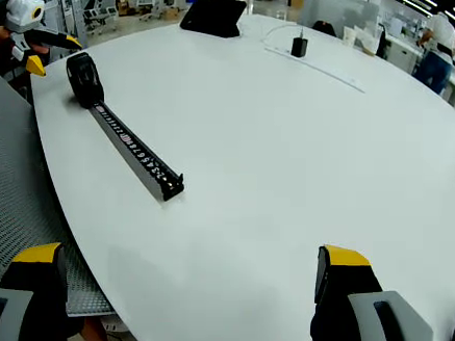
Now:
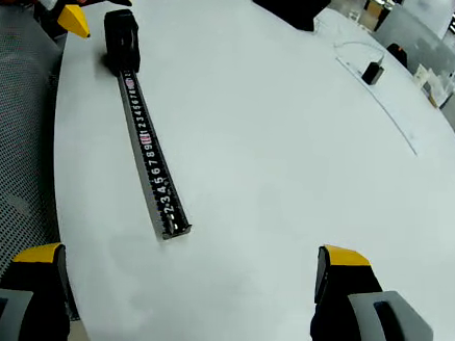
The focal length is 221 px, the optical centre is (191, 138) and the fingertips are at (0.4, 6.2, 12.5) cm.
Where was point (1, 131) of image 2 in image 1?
out of view
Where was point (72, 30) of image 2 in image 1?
[36, 73]
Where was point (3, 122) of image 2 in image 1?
out of view
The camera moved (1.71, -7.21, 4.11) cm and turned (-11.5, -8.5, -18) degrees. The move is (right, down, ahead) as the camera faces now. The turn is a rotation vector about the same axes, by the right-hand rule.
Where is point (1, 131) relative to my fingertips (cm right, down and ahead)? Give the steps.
Match in image 1: out of view, so can't triangulate
Depth by eye ≈ 18.1 cm
Right of the camera ≈ -21.5 cm
Down from the camera ≈ -0.8 cm
Offset = (right, down, depth) − fingertips = (-21.5, -0.8, 18.1) − (0.4, 6.2, 12.5) = (-21.9, -7.0, 5.6) cm
Would closing now pinch that exact spot? no
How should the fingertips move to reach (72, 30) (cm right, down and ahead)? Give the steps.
Match in image 1: (36, 73)
Lens distortion: too large to triangulate
Depth by eye ≈ 20.8 cm
Right of the camera ≈ -13.9 cm
Down from the camera ≈ -12.7 cm
Offset = (right, down, depth) − fingertips = (-13.9, -12.7, 20.8) − (0.4, 6.2, 12.5) = (-14.3, -18.9, 8.3) cm
Would closing now pinch that exact spot? no
